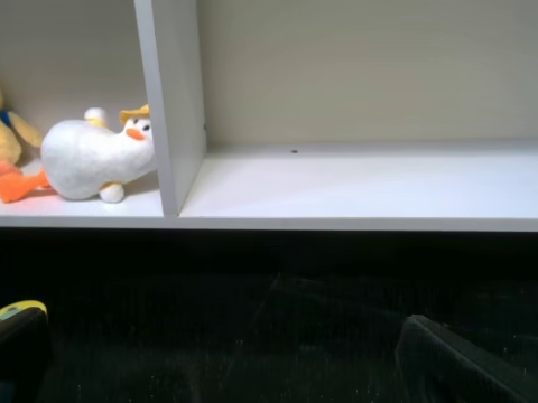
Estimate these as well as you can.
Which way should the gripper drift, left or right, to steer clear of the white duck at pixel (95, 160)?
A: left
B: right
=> B
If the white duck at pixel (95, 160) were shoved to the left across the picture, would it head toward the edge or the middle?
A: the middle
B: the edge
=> B
